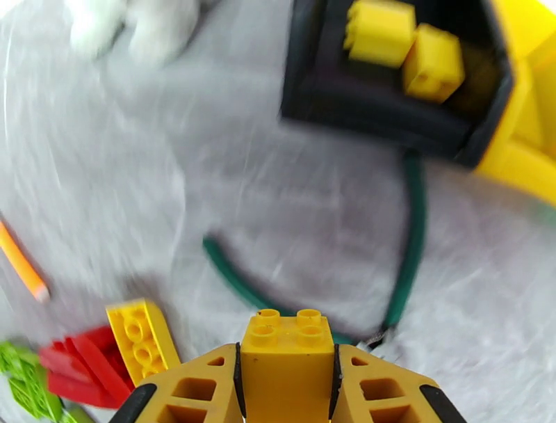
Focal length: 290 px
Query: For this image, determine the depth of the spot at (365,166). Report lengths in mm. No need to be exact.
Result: 176 mm
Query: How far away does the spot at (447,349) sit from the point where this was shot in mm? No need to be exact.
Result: 164 mm
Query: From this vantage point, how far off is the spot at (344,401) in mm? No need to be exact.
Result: 64 mm
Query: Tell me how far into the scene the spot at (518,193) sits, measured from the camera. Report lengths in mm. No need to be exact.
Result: 173 mm
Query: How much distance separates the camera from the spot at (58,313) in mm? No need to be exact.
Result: 169 mm
